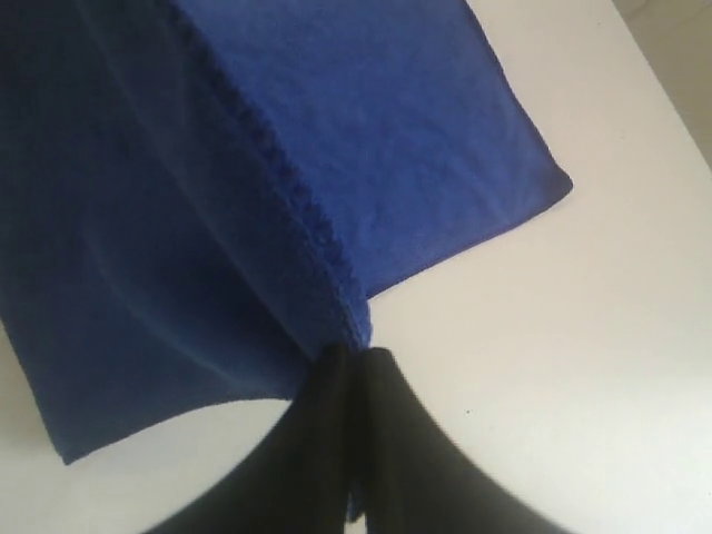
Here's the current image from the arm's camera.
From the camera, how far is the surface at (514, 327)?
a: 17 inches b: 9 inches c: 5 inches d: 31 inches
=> a
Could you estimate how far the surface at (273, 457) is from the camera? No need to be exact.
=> 3 inches
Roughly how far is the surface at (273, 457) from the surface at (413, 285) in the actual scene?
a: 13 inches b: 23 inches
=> a
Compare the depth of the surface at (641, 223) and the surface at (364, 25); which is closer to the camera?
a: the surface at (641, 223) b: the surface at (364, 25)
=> b
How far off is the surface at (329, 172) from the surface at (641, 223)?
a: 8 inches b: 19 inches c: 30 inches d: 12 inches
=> d
